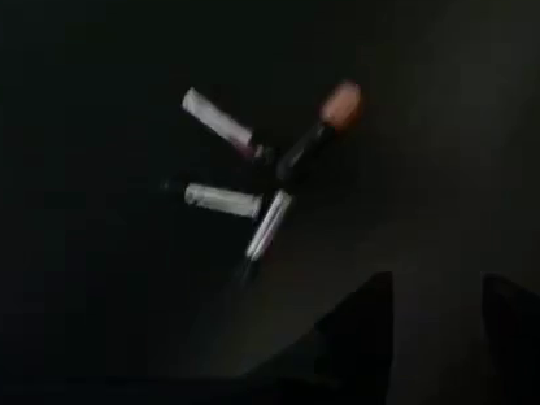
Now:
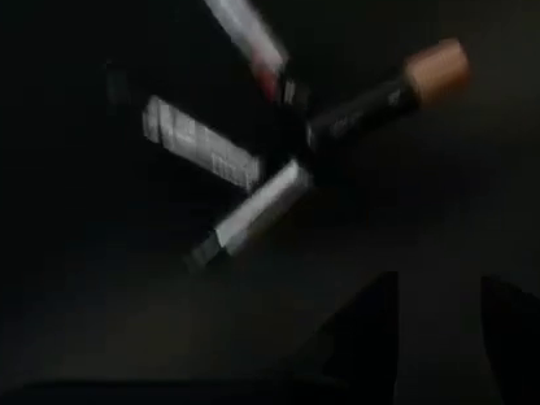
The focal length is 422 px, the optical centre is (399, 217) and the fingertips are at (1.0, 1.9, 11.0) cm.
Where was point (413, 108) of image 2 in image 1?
[336, 134]
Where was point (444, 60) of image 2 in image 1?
[344, 97]
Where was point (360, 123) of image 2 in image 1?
[307, 155]
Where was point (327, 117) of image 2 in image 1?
[286, 157]
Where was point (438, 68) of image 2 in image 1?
[342, 104]
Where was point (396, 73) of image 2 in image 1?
[318, 116]
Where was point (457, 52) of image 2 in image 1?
[350, 89]
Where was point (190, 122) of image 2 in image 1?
[210, 190]
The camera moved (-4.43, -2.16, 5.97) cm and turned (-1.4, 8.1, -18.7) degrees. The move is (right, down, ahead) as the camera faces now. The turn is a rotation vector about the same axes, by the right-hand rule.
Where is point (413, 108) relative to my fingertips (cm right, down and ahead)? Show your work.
In image 1: (336, 134)
Lens distortion: small
Corrected for the turn = (336, 134) rotated by (1.4, -8.1, 18.7) degrees = (307, 95)
Disparity in x = 307 - 413 = -106 px
Pixels from centre = 307 - 399 = -92 px
Depth = (focal length * move right - pixels from centre * move ahead) / disparity = (422 * (-4.43) - (-92) * 5.97) / (-106) = (-1869.46 - (-549.24)) / (-106) = -1320.22 / (-106) = 12.5 cm
Right of the camera = (x - centre x) * depth / focal length = (413 - 399) * 12.5 / 422 = 0.4 cm
Down from the camera = (y - centre y) * depth / focal length = (108 - 217) * 12.5 / 422 = -3.2 cm
From the fingertips = (right, down, depth) - fingertips = (0.4, -3.2, 12.5) - (1.0, 1.9, 11.0) = (-0.6, -5.1, 1.5) cm
Between the fingers? no
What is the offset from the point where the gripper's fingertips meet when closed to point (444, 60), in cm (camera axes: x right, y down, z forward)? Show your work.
In image 1: (344, 97)
Lens distortion: small
Corrected for the turn = (344, 97) rotated by (1.4, -8.1, 18.7) degrees = (327, 62)
Disparity in x = 327 - 444 = -117 px
Pixels from centre = 327 - 399 = -72 px
Depth = (focal length * move right - pixels from centre * move ahead) / disparity = (422 * (-4.43) - (-72) * 5.97) / (-117) = (-1869.46 - (-429.84)) / (-117) = -1439.62 / (-117) = 12.3 cm
Right of the camera = (x - centre x) * depth / focal length = (444 - 399) * 12.3 / 422 = 1.3 cm
Down from the camera = (y - centre y) * depth / focal length = (60 - 217) * 12.3 / 422 = -4.6 cm
From the fingertips = (right, down, depth) - fingertips = (1.3, -4.6, 12.3) - (1.0, 1.9, 11.0) = (0.3, -6.5, 1.3) cm
Between the fingers? no
